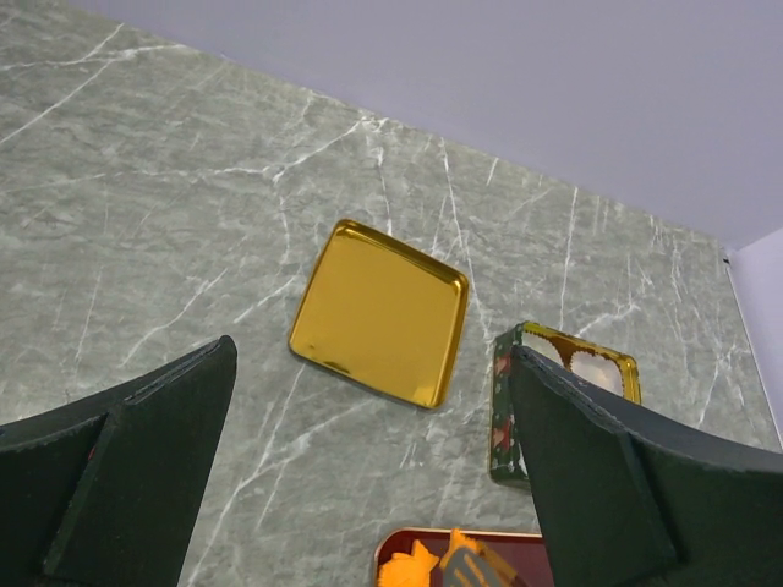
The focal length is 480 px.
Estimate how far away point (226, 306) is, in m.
0.464
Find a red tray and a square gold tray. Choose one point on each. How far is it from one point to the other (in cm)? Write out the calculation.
Red tray: at (523, 550), depth ≈ 47.5 cm
Square gold tray: at (379, 321), depth ≈ 52.1 cm
Gap in the image plane ≈ 27.0 cm
Depth gap = 52.1 - 47.5 = 4.6 cm
Total distance = √(gap in the image plane² + depth gap²) = √(27.0² + 4.6²) = 27.4 cm
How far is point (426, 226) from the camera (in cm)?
60.4
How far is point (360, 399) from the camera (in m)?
0.478
